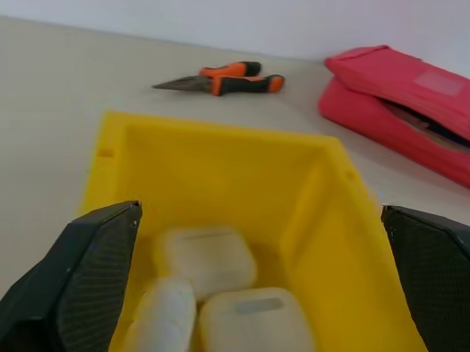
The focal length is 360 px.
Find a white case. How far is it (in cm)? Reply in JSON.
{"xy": [255, 330], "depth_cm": 16.1}
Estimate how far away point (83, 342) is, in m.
0.063
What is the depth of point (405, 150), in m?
0.352
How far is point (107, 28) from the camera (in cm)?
44.3
